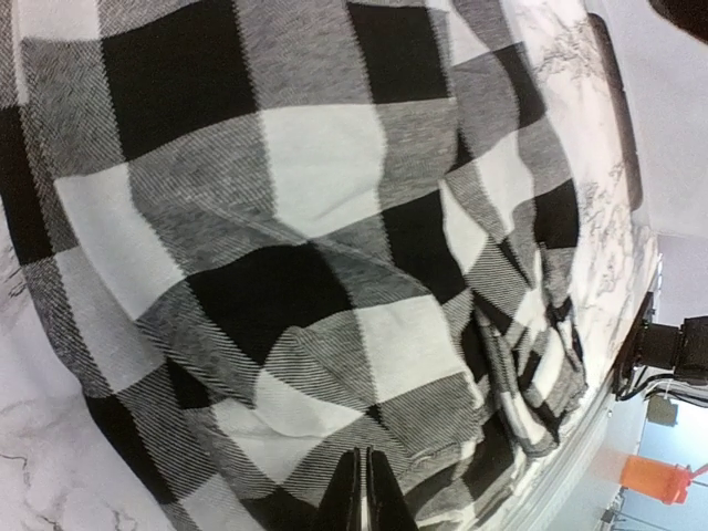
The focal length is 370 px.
1. Say the depth of the point at (x=367, y=180). (in millimetres)
I'd say 109 mm.
2. Say the depth of the point at (x=643, y=271). (in millimetres)
I'd say 419 mm.
3. Say the depth of the point at (x=79, y=295). (in millimetres)
I'd say 73 mm.
4. Say the depth of the point at (x=466, y=381). (in millimetres)
I'd say 139 mm.
5. Say the depth of the point at (x=443, y=147). (in millimetres)
I'd say 120 mm.
6. Say the depth of the point at (x=440, y=31). (in millimetres)
I'd say 116 mm.
7. Give the depth of the point at (x=408, y=74) relative to the camera. (in millimetres)
It's about 109 mm away.
